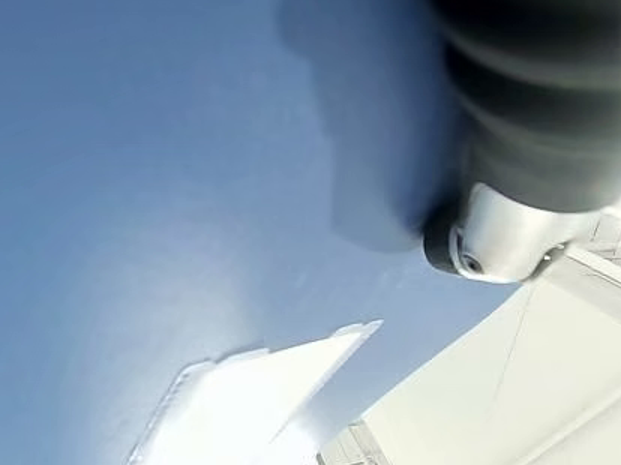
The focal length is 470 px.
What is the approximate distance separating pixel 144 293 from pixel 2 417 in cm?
3.6

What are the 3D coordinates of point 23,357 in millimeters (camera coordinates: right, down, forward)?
(-48, 21, 79)

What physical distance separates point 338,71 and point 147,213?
1.59 inches

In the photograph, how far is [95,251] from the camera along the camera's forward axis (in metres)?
0.073

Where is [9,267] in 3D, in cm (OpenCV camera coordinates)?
(-4.5, 0.5, 7.0)

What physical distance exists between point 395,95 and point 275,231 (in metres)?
0.036

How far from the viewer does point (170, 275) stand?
82mm

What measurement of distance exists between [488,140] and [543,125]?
12 mm

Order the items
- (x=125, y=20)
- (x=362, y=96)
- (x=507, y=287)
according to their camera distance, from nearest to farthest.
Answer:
(x=125, y=20) → (x=362, y=96) → (x=507, y=287)

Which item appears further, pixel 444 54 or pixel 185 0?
pixel 444 54

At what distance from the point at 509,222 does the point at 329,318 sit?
56 millimetres

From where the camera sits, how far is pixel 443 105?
0.100 meters

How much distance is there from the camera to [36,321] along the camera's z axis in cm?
7.6

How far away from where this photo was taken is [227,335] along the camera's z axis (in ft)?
0.334

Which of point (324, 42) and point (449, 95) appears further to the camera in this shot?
point (449, 95)

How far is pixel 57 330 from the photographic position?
3.07 inches

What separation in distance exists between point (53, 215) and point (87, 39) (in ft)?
0.085

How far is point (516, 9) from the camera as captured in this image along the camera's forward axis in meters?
0.063

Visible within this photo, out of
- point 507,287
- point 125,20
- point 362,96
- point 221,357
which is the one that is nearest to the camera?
point 125,20

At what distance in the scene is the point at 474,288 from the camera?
151 mm

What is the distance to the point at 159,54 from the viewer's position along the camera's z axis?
61 mm

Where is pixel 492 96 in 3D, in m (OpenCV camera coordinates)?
(0.028, -0.021, 0.072)

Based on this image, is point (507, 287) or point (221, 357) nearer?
point (221, 357)
